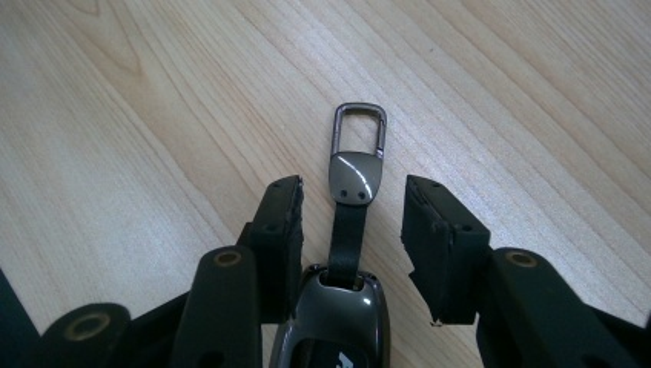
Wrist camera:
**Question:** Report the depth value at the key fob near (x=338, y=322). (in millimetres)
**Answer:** approx. 112 millimetres

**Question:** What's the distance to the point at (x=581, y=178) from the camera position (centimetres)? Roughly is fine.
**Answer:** approx. 13 centimetres

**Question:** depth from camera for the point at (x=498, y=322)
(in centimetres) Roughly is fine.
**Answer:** approx. 6 centimetres

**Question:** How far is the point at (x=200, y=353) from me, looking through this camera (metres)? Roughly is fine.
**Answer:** approx. 0.05 metres

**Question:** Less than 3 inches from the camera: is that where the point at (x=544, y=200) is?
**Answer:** no

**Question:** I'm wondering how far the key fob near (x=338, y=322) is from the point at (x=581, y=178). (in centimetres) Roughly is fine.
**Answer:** approx. 11 centimetres

